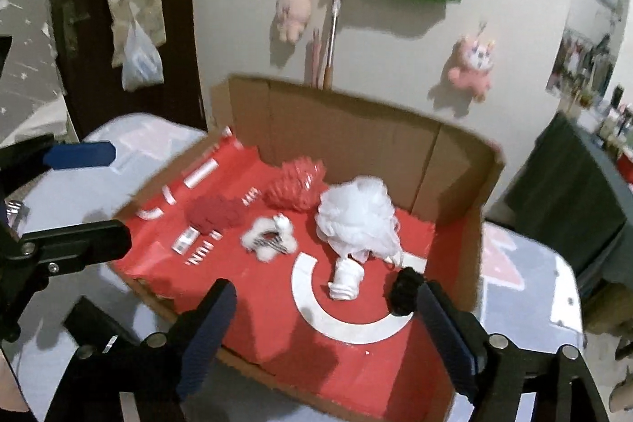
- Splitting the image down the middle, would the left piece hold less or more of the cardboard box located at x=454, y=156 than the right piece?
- less
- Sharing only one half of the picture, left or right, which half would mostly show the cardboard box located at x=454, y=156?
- right
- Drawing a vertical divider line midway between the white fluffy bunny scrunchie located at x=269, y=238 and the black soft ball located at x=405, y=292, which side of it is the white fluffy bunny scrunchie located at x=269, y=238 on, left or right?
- left
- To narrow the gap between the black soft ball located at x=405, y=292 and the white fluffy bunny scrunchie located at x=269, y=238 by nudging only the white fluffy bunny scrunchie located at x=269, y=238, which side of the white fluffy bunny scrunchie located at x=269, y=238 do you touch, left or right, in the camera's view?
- left
